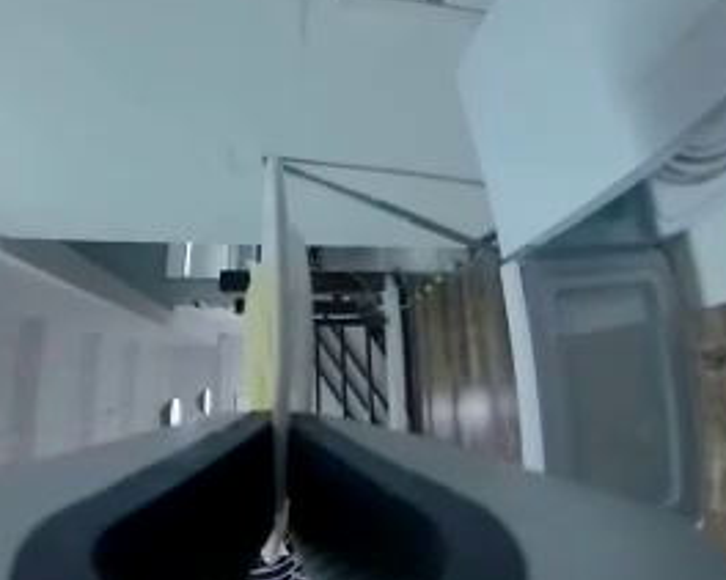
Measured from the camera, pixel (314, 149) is 87cm away.
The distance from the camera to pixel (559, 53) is 32cm.
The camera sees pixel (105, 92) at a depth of 59cm.
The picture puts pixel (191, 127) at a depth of 74cm.
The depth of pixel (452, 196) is 120cm.
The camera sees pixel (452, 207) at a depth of 129cm.
